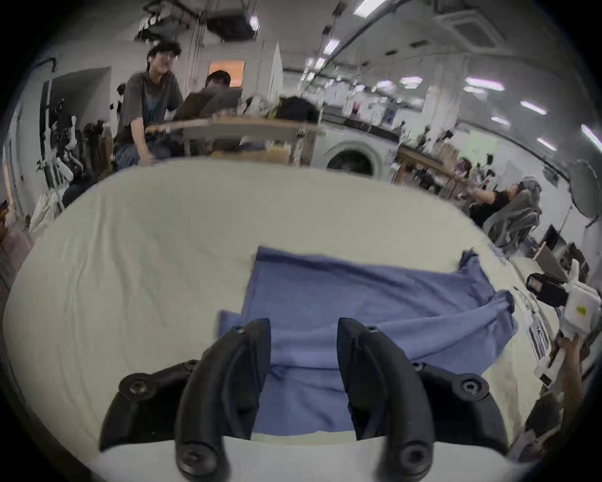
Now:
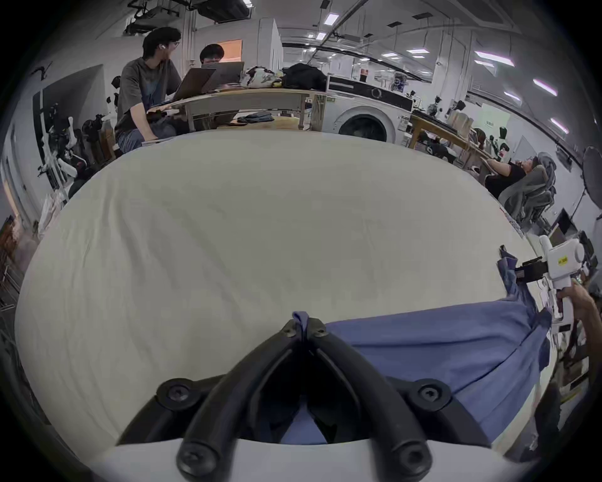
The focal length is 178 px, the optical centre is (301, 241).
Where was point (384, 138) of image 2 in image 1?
[371, 172]
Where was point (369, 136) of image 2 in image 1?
[357, 169]
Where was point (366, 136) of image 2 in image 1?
[354, 169]
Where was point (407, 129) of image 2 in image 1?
[395, 160]
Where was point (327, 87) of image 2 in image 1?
[319, 120]
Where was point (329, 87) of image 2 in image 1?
[321, 120]
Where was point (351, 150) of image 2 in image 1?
[336, 187]
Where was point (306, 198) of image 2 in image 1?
[286, 238]
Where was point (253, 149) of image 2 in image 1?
[242, 183]
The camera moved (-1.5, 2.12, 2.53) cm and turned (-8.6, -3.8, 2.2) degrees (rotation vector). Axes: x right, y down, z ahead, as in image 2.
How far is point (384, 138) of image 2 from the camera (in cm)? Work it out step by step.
Same point in image 1: (371, 172)
Lens distortion: too large to triangulate
Estimated depth ≈ 101.1 cm
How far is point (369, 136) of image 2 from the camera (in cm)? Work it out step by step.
Same point in image 1: (357, 169)
Lens distortion: too large to triangulate
Estimated depth ≈ 100.9 cm
